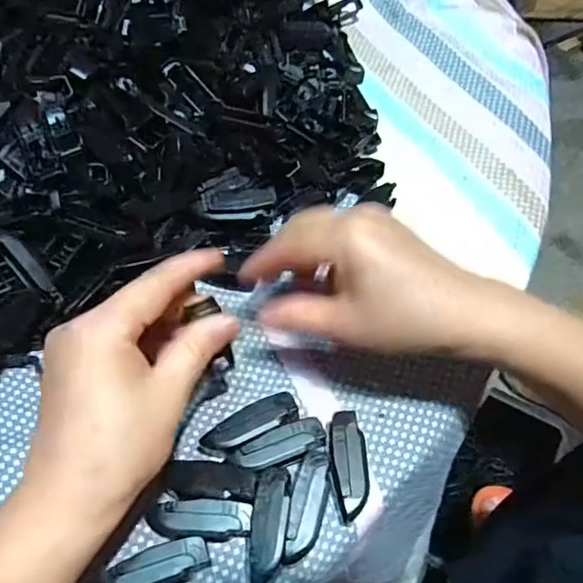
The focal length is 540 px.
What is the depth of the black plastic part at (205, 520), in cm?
27.4
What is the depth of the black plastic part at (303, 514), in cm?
27.5
